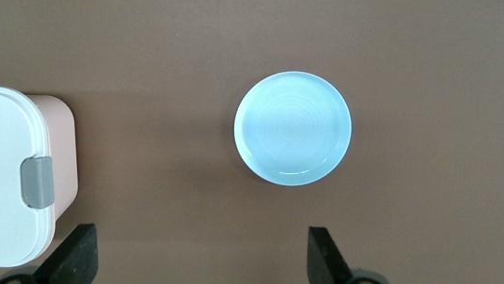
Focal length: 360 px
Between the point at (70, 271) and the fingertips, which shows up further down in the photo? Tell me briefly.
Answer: The point at (70, 271) is further down in the photo.
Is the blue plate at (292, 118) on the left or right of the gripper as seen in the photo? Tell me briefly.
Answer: It's right for the blue plate.
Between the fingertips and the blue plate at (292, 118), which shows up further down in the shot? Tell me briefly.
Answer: The fingertips are further down in the shot.
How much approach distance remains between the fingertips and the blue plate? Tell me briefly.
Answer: Close to 41.9cm.
